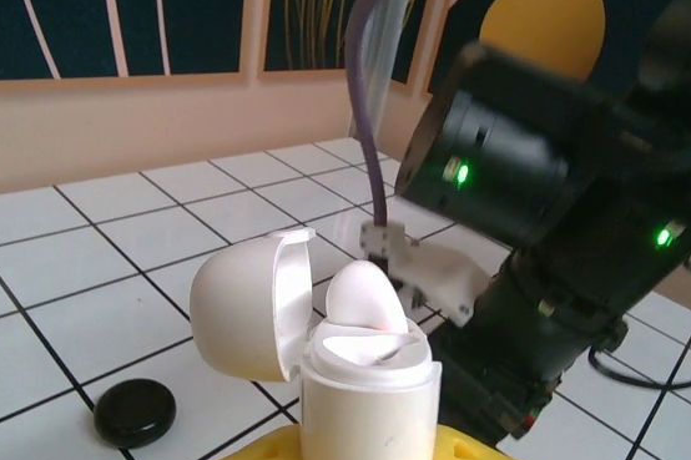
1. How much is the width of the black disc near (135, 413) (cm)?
I'd say 4.8 centimetres.
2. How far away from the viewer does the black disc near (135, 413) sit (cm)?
I'd estimate 30.9 centimetres.
